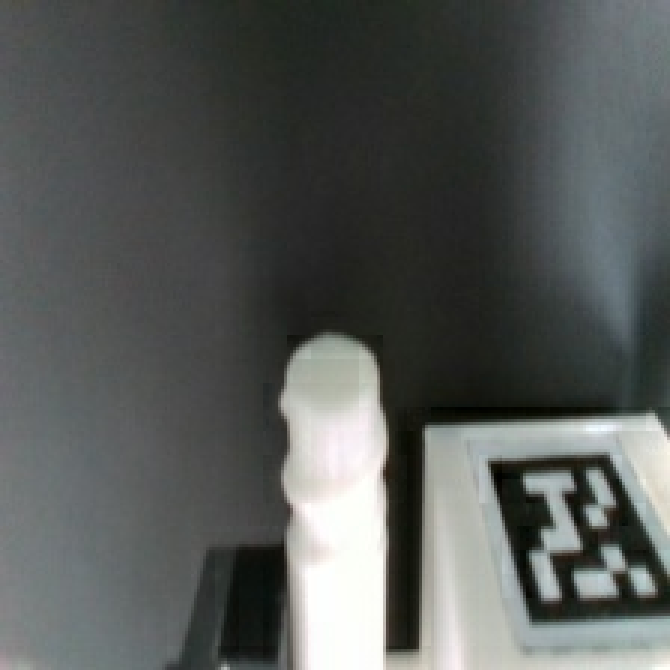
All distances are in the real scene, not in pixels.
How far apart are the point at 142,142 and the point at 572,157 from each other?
0.240ft

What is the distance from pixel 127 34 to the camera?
76 mm

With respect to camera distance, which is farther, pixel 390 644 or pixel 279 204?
pixel 390 644

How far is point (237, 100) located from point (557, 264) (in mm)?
59

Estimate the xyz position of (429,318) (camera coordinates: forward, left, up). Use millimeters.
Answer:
(89, -17, 1)

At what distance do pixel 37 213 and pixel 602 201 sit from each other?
0.100 metres

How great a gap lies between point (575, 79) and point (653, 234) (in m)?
0.023

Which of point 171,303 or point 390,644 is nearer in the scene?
point 171,303

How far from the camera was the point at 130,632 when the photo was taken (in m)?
0.111

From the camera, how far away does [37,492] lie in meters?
0.101

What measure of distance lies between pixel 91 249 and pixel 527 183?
0.078 metres

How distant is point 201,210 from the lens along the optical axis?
0.084 meters

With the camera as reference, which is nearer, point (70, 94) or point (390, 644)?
point (70, 94)

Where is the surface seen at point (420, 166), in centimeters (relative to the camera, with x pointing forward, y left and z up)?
(8.1, -1.4, 1.6)

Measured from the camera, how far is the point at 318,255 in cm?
8.6

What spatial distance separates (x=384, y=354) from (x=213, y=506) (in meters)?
0.041

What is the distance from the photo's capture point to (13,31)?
0.077 metres

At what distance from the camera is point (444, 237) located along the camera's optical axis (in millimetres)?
85

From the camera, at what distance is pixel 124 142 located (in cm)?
8.1

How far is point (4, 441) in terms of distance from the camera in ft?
0.319

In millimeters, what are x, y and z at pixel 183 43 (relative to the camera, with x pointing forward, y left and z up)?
(76, 25, 26)
